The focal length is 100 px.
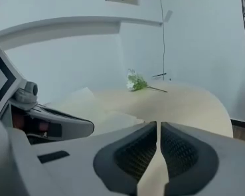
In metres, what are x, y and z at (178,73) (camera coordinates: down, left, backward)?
(-0.365, -0.855, -1.365)

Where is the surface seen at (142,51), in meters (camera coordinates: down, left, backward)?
(-0.634, -0.248, -1.272)

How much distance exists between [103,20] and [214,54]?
1.40 meters

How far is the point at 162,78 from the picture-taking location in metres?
1.51

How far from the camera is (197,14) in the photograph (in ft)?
2.33

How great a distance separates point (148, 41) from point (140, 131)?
1.46 metres

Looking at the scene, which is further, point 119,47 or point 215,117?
point 119,47

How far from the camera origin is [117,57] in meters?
1.26

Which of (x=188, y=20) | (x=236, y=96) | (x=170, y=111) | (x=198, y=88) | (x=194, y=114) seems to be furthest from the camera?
(x=188, y=20)

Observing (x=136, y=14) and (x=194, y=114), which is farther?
(x=136, y=14)

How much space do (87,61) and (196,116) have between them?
118.7 centimetres

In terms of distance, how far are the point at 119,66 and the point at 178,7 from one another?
3.974 ft

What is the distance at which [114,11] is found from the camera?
0.92m

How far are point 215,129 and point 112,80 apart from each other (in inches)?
48.44

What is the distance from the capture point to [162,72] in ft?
4.87

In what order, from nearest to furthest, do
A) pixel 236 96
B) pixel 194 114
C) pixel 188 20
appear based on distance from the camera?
pixel 194 114, pixel 236 96, pixel 188 20

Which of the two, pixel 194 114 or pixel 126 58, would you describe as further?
pixel 126 58

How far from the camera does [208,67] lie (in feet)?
2.89

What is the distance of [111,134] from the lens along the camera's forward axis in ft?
0.30

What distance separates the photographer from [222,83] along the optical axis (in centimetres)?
78.6

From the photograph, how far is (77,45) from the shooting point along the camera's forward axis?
1057 mm

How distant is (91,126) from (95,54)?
3.773ft

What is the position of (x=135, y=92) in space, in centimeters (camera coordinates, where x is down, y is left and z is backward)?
(-3.8, -8.6, -67.6)
